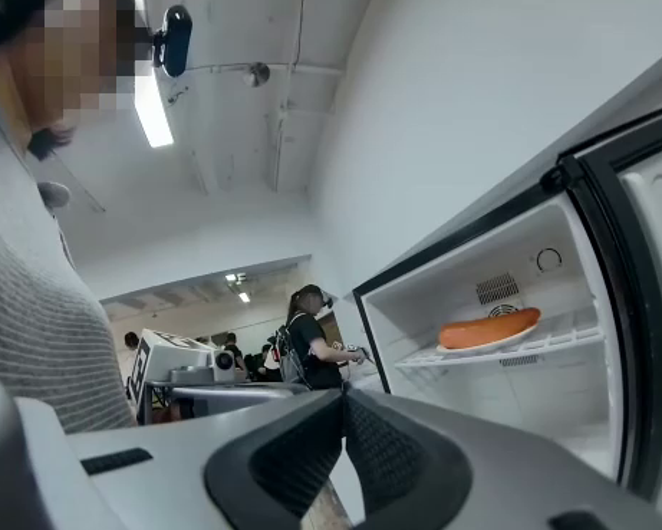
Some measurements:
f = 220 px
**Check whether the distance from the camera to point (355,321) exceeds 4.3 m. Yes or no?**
No

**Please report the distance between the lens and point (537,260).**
0.31 m

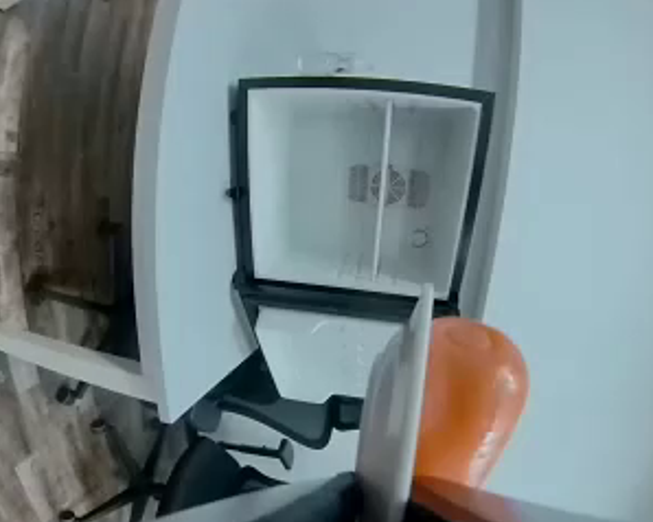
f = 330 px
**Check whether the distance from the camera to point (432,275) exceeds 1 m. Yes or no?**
No

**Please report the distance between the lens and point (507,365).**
0.10 m

